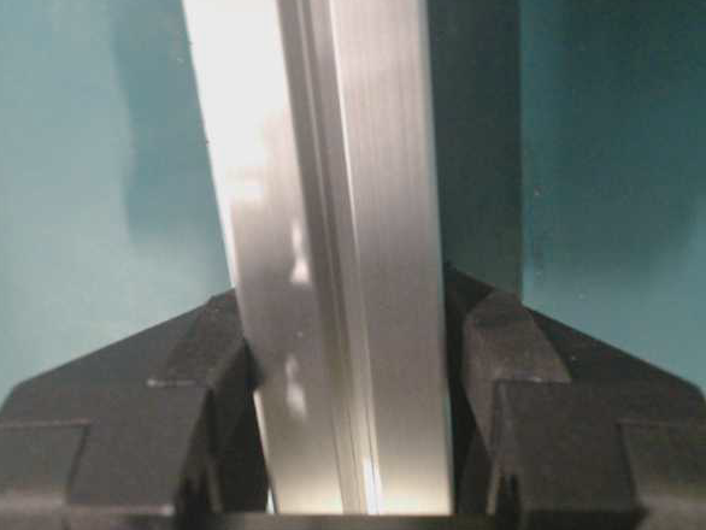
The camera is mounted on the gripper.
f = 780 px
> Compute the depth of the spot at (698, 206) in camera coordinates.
16.4 centimeters, roughly.
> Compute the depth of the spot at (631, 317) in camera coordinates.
17.3 centimeters, roughly.
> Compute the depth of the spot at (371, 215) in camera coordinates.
11.2 centimeters, roughly.
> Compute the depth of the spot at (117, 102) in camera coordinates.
15.6 centimeters, roughly.
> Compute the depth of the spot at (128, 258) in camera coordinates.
17.0 centimeters, roughly.
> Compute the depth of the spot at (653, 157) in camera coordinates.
16.0 centimeters, roughly.
